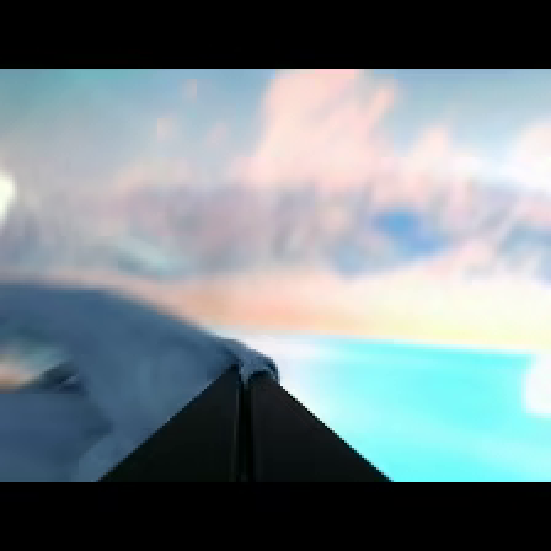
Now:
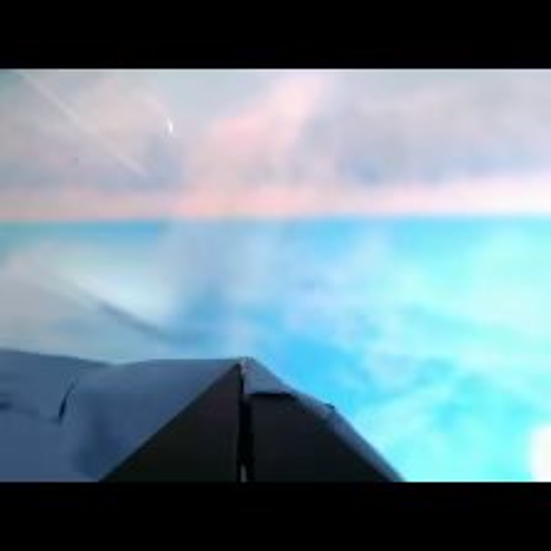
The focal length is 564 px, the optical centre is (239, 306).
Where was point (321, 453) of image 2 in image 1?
on the gripper
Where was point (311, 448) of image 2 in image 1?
on the gripper
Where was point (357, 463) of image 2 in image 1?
on the gripper
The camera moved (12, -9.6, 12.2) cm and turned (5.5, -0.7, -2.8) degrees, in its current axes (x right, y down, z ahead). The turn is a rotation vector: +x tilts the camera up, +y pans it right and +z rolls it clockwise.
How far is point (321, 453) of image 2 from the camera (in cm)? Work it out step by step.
Same point in image 1: it moves with the camera, so can't triangulate
Depth by eye ≈ 13.2 cm
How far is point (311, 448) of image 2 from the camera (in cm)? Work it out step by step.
Same point in image 1: it moves with the camera, so can't triangulate
Depth by eye ≈ 13.3 cm
